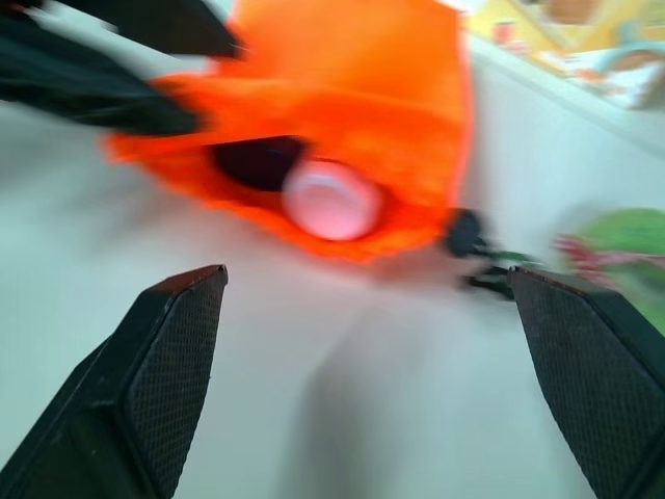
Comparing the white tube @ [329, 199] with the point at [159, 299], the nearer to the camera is the point at [159, 299].
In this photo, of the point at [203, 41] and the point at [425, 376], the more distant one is the point at [203, 41].
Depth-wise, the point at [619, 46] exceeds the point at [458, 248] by 8.2 centimeters.
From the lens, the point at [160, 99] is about 12.7 centimeters away.
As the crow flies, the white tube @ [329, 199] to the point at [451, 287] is 6.1 centimeters.
